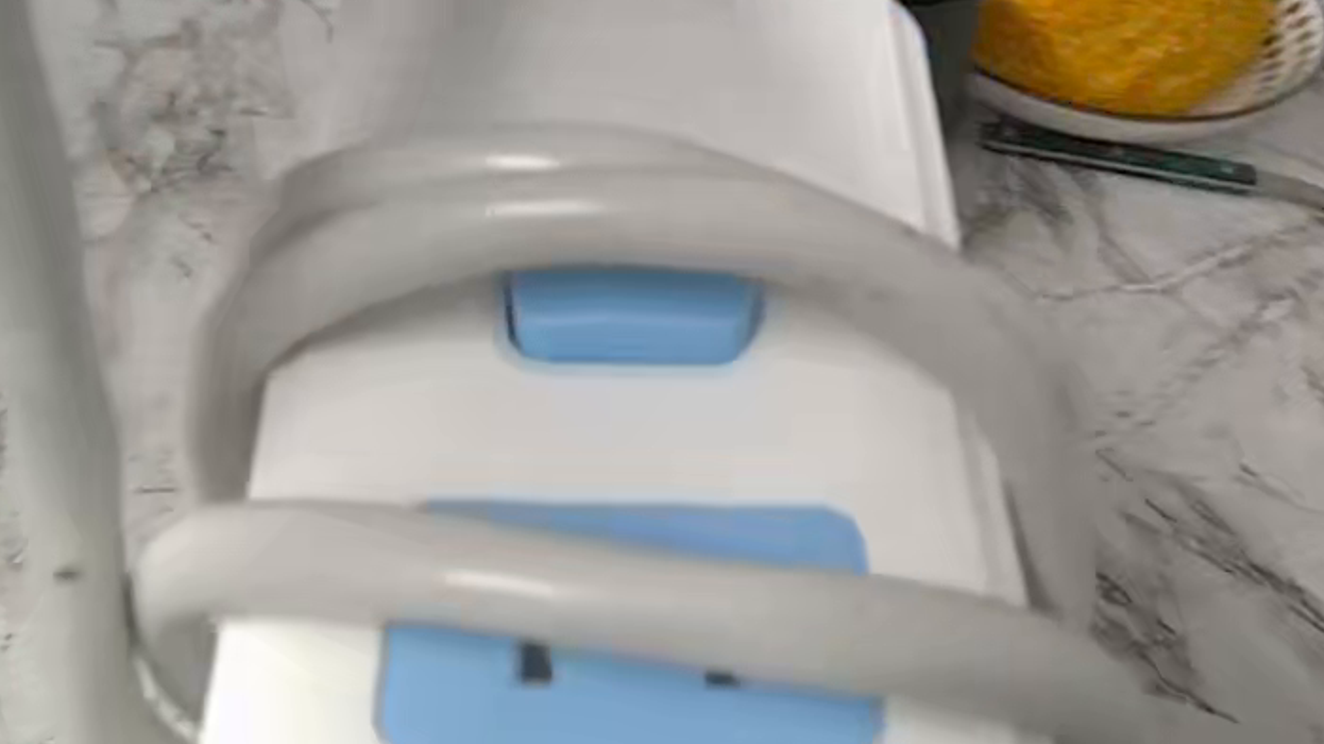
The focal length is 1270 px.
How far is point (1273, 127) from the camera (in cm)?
60.0
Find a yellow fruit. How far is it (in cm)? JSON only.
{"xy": [1132, 10], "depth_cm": 53.8}
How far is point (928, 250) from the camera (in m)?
0.10
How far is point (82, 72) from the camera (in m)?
0.57
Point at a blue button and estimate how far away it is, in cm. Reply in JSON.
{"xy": [590, 316], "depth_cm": 9.8}
